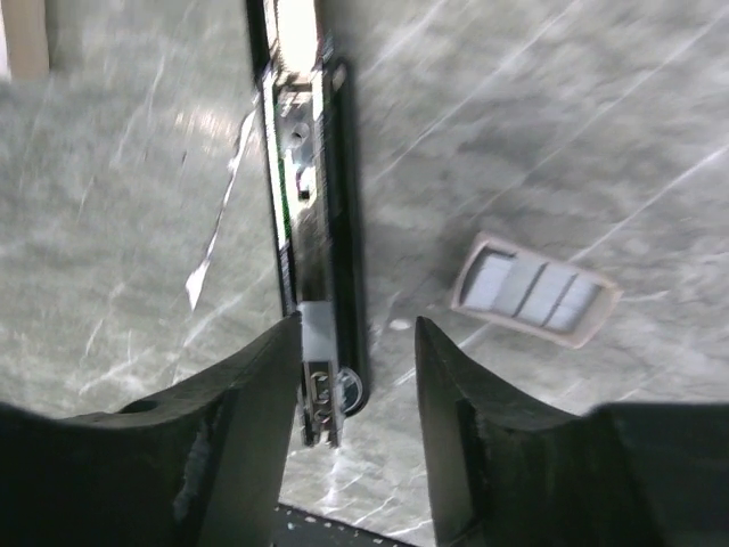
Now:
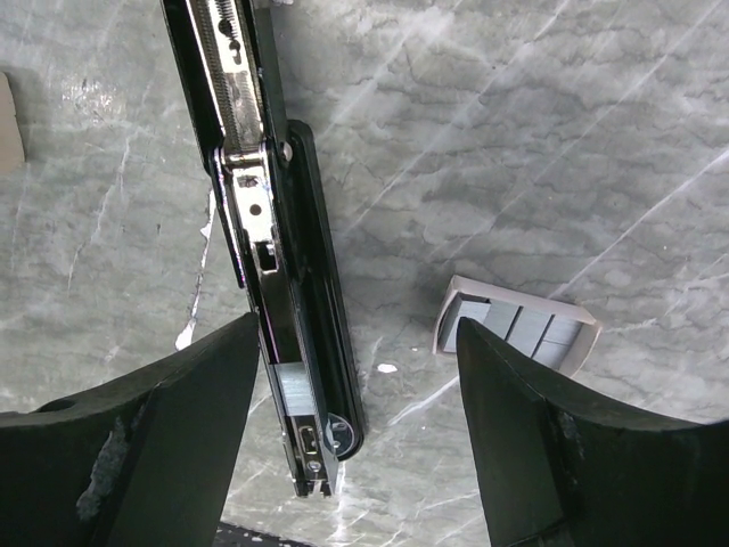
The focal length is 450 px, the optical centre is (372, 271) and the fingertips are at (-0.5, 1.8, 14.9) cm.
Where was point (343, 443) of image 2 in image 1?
[349, 399]
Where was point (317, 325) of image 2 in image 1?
[340, 270]
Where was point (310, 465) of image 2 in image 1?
[317, 416]
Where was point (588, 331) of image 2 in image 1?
[605, 296]
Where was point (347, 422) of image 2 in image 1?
[356, 377]
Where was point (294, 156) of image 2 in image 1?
[340, 88]
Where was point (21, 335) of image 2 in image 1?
[20, 263]
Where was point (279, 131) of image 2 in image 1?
[333, 57]
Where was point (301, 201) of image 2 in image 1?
[339, 137]
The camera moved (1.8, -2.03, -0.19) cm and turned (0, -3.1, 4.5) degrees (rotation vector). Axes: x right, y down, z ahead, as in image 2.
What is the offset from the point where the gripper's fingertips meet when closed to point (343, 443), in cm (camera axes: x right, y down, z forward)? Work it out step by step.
In image 1: (349, 399)
Lens distortion: small
Corrected for the turn = (349, 399) rotated by (0, 3.1, -4.5) degrees = (383, 399)
Shift in y = 399 - 443 = -44 px
Pixels from centre = 399 - 271 = 128 px
Depth = (focal length * move down - pixels from centre * move ahead) / shift = (450 * (-2.03) - 128 * (-0.19)) / (-44) = (-913.5 - (-24.32)) / (-44) = -889.18 / (-44) = 20.2 cm
Right of the camera = (x - centre x) * depth / focal length = (343 - 372) * 20.2 / 450 = -1.3 cm
Down from the camera = (y - centre y) * depth / focal length = (443 - 271) * 20.2 / 450 = 7.7 cm
Offset = (right, down, depth) - fingertips = (-1.3, 7.7, 20.2) - (-0.5, 1.8, 14.9) = (-0.8, 5.9, 5.3) cm
If I closed now, would that point be between the fingertips? no
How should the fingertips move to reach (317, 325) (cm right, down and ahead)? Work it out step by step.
In image 1: (340, 270)
Lens distortion: small
Corrected for the turn = (340, 270) rotated by (0, 3.1, -4.5) degrees = (364, 272)
Shift in y = 272 - 325 = -53 px
Pixels from centre = 272 - 271 = 1 px
Depth = (focal length * move down - pixels from centre * move ahead) / shift = (450 * (-2.03) - 1 * (-0.19)) / (-53) = (-913.5 - (-0.19)) / (-53) = -913.31 / (-53) = 17.2 cm
Right of the camera = (x - centre x) * depth / focal length = (317 - 372) * 17.2 / 450 = -2.1 cm
Down from the camera = (y - centre y) * depth / focal length = (325 - 271) * 17.2 / 450 = 2.1 cm
Offset = (right, down, depth) - fingertips = (-2.1, 2.1, 17.2) - (-0.5, 1.8, 14.9) = (-1.6, 0.3, 2.3) cm
If I closed now, would that point be between the fingertips? no
